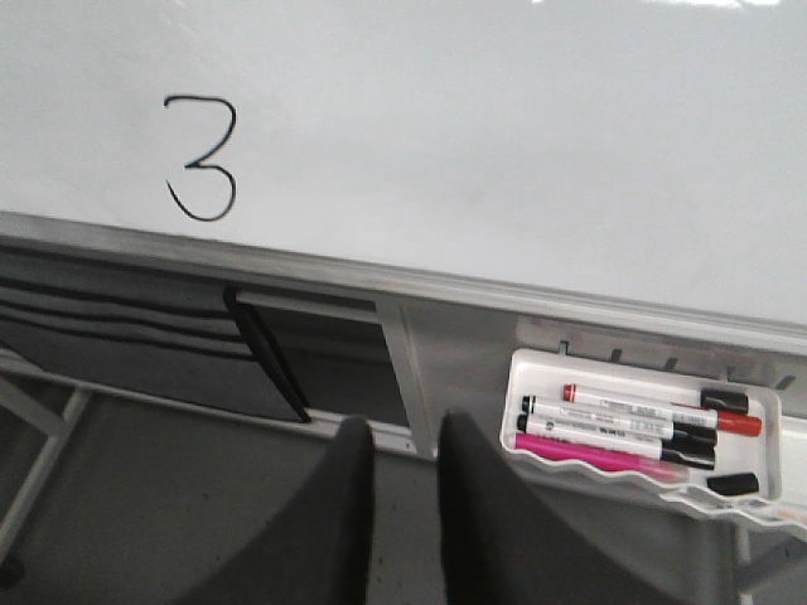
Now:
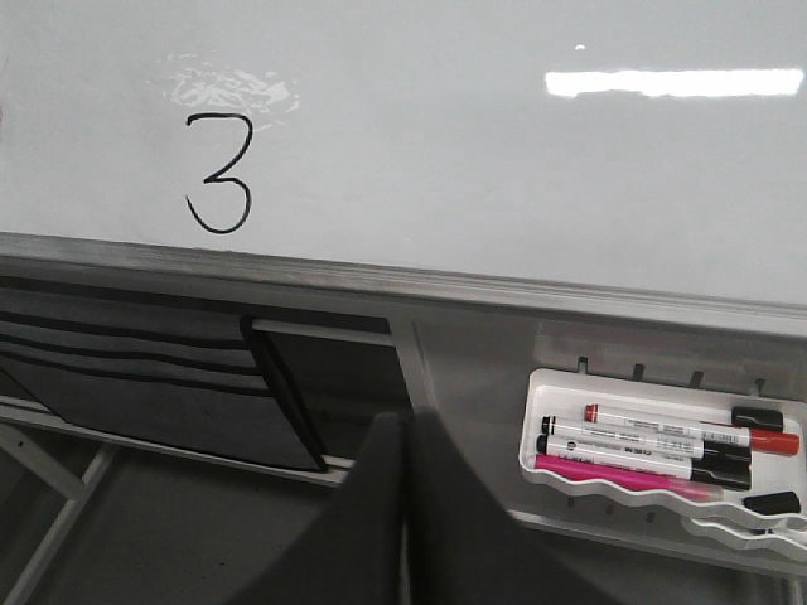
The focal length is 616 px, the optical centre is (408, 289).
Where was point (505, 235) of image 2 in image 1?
[496, 239]
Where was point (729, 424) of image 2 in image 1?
[698, 406]
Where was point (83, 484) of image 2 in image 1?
[64, 421]
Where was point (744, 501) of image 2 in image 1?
[708, 481]
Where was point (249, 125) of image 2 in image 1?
[231, 112]
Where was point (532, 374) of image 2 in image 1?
[514, 353]
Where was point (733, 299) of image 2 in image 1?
[715, 310]
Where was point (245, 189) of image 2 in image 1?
[229, 178]
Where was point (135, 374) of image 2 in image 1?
[116, 336]
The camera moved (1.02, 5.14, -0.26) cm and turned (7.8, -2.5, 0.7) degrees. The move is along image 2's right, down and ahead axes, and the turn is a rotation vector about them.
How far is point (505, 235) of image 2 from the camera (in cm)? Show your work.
Same point in image 1: (496, 239)
Lens distortion: small
With the camera's turn undone = (496, 239) rotated by (-7.8, 2.5, -0.7) degrees = (523, 322)
Shift in y = 322 - 235 = 87 px
Pixels from centre = 322 - 289 = 33 px
Depth = (focal length · move down - pixels from centre · move ahead) / shift = (616 · 5.14 - 33 · (-0.26)) / 87 = (3166.24 - (-8.58)) / 87 = 3174.82 / 87 = 36.5 cm
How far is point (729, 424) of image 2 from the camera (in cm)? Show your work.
Same point in image 1: (698, 406)
Lens distortion: small
With the camera's turn undone = (698, 406) rotated by (-7.8, 2.5, -0.7) degrees = (745, 496)
Shift in y = 496 - 424 = 72 px
Pixels from centre = 496 - 289 = 207 px
Depth = (focal length · move down - pixels from centre · move ahead) / shift = (616 · 5.14 - 207 · (-0.26)) / 72 = (3166.24 - (-53.82)) / 72 = 3220.06 / 72 = 44.7 cm
